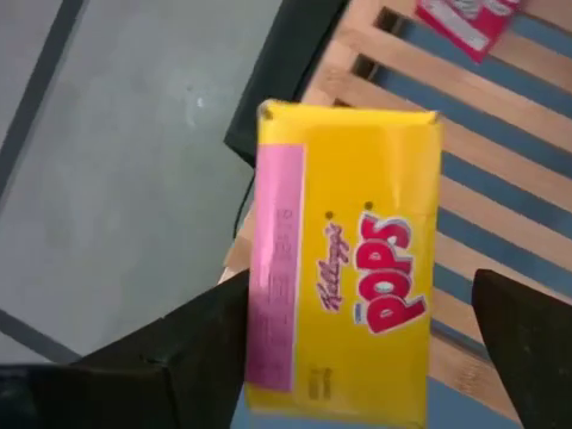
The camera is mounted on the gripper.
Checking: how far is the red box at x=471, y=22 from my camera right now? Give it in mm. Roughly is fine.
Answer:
166 mm
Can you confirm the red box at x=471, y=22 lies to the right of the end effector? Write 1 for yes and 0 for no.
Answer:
1
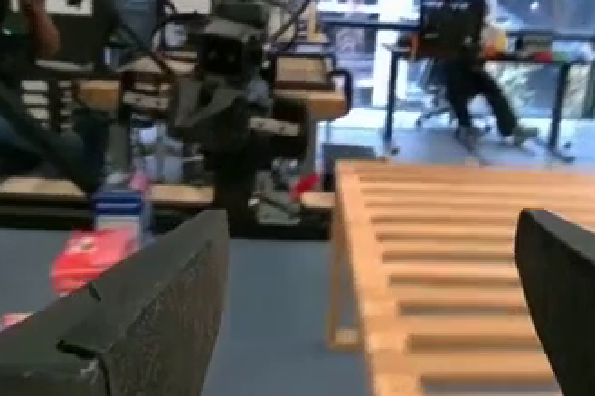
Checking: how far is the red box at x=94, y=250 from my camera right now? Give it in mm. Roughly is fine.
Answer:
402 mm
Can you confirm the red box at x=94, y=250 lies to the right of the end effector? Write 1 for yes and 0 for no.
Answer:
0
